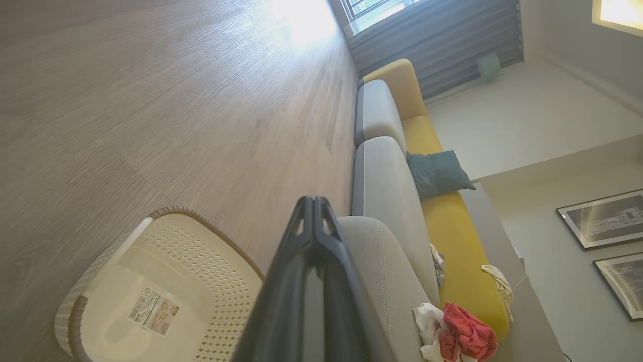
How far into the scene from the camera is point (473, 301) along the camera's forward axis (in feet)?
4.254

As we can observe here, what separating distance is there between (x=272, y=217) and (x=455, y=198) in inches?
61.60

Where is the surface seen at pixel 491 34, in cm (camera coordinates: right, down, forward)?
(220.4, -179.2, 308.2)

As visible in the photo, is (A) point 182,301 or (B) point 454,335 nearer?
(A) point 182,301

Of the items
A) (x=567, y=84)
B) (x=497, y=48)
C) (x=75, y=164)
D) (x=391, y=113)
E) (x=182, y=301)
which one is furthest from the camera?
(x=497, y=48)

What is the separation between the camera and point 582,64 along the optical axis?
2563 mm

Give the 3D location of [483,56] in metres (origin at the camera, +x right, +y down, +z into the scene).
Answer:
(2.208, -1.580, 3.254)

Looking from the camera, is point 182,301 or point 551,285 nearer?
point 182,301

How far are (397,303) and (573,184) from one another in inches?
99.60

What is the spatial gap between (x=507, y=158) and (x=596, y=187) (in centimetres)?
69.0

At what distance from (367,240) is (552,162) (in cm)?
236.6

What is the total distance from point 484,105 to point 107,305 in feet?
12.130

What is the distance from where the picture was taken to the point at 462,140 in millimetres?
2746

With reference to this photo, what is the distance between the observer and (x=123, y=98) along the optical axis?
0.501 m

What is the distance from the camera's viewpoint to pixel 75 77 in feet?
1.414

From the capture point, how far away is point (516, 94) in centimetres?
286.3

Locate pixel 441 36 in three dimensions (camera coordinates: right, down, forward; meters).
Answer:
(1.591, -1.791, 3.178)

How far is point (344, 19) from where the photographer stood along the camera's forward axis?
3.199m

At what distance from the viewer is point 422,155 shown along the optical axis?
2080mm

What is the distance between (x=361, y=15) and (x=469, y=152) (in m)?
2.232

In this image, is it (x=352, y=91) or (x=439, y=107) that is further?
(x=439, y=107)

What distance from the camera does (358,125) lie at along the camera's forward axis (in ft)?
6.887

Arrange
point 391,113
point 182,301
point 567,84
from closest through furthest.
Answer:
point 182,301 → point 391,113 → point 567,84
